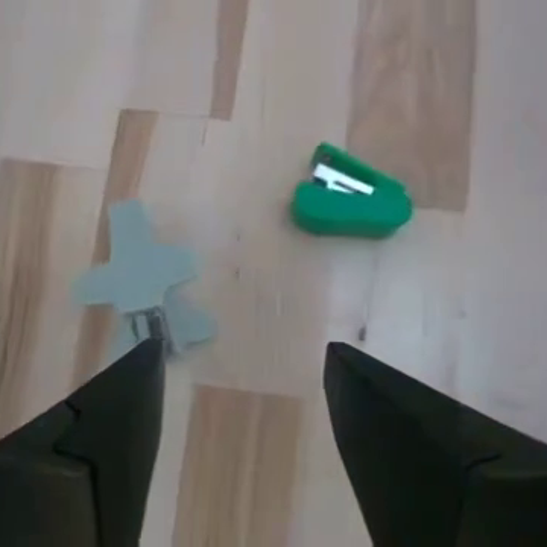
Input: Find the small green stapler. Give the pixel, then the depth in inches. (Use 'absent' if it's out of view.)
Output: (350,202), 6.5 inches
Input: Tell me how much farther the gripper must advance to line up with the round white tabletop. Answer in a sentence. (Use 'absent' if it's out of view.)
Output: absent
